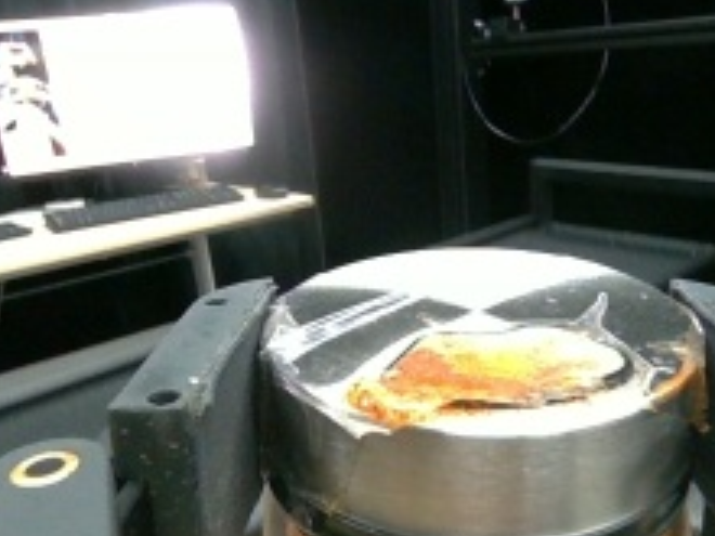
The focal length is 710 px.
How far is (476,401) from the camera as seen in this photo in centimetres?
7.3

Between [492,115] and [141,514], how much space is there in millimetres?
1382

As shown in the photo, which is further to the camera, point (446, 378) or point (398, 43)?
point (398, 43)

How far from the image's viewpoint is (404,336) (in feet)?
0.285

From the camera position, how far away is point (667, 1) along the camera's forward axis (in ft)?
3.646

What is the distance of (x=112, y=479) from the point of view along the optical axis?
0.231 ft

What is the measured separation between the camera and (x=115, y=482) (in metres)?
0.072

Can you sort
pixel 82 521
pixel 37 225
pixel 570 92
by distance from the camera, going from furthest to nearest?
pixel 37 225 → pixel 570 92 → pixel 82 521

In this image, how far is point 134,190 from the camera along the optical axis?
1923 millimetres

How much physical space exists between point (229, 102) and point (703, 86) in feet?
4.055

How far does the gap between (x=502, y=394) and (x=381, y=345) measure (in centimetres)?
1.8

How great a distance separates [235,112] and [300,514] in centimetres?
193.0

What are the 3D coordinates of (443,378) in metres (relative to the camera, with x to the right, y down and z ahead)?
(0.010, 0.012, 0.077)

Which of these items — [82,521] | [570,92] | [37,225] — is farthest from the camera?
[37,225]

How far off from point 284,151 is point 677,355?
7.329 feet

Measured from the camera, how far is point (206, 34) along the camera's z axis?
1862 mm

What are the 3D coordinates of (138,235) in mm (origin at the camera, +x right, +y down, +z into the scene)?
(-441, -64, 1460)

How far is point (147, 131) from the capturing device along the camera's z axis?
6.023 ft

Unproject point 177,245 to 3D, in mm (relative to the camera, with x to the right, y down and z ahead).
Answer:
(-490, -61, 1972)

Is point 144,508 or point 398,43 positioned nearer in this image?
point 144,508

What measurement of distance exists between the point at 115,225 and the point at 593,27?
1.029 m

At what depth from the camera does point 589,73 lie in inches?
47.18

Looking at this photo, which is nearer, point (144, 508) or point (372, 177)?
point (144, 508)
